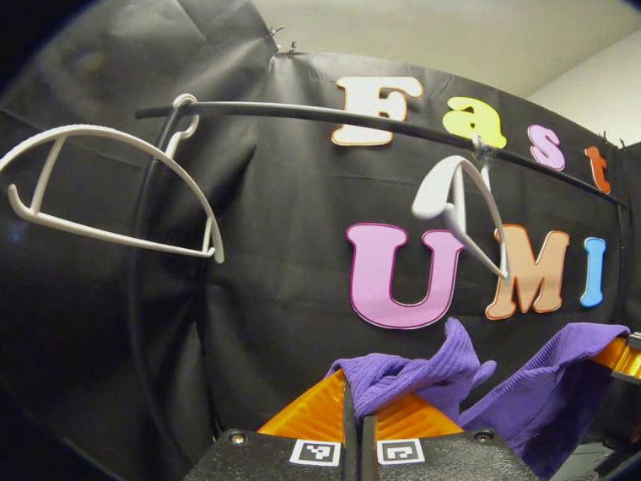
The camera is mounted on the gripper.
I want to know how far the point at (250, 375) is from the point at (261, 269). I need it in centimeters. ~28.8 centimetres
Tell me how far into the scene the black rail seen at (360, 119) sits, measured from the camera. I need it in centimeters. ~25.9 centimetres
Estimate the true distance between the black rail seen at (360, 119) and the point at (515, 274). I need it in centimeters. ~61.2 centimetres
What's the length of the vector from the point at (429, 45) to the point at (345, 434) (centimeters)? ~231.1 centimetres
